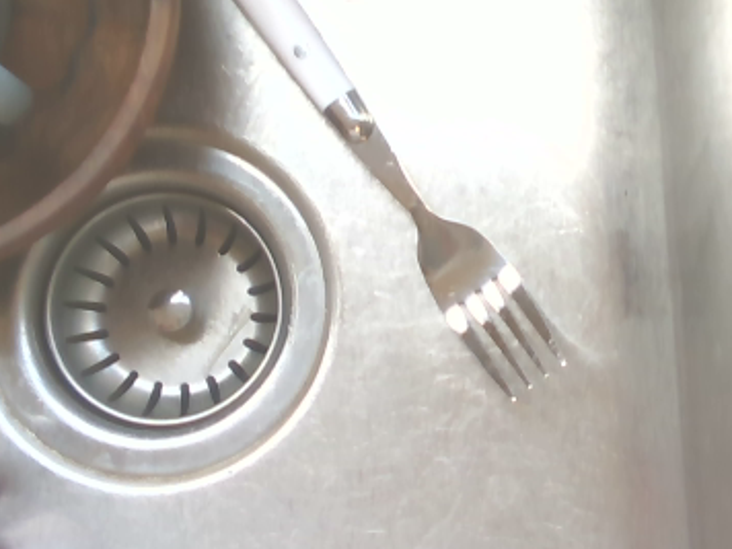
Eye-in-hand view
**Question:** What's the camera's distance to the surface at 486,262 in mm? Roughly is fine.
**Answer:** 409

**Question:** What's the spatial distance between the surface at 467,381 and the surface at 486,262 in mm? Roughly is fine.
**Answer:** 40

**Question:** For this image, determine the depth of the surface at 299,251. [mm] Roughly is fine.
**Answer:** 415

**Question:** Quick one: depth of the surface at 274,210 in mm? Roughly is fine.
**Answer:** 417

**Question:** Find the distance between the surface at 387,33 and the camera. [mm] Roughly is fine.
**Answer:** 415

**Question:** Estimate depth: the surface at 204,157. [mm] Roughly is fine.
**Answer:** 419

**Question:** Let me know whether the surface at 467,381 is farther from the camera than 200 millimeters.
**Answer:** Yes.

